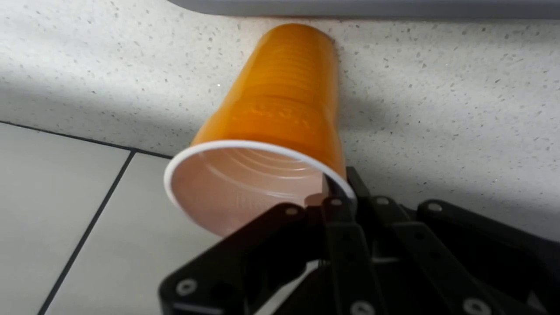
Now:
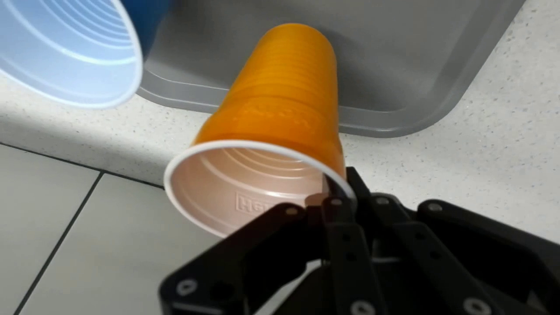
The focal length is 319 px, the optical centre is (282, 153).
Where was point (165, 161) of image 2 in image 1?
hidden
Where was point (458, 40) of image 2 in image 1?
out of view
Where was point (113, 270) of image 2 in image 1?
[153, 280]
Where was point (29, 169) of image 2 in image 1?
[43, 152]
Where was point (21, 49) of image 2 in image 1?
out of view
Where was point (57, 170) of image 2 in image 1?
[77, 152]
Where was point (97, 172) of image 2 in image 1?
[127, 152]
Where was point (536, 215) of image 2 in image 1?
out of view
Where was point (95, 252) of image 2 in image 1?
[127, 256]
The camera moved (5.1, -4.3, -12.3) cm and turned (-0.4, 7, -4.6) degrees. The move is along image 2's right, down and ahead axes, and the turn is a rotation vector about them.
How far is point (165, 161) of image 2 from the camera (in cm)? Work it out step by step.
Same point in image 1: hidden, so can't triangulate
Depth by eye ≈ 40.1 cm
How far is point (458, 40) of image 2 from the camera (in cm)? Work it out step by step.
Same point in image 1: out of view, so can't triangulate
Depth by eye ≈ 24.1 cm
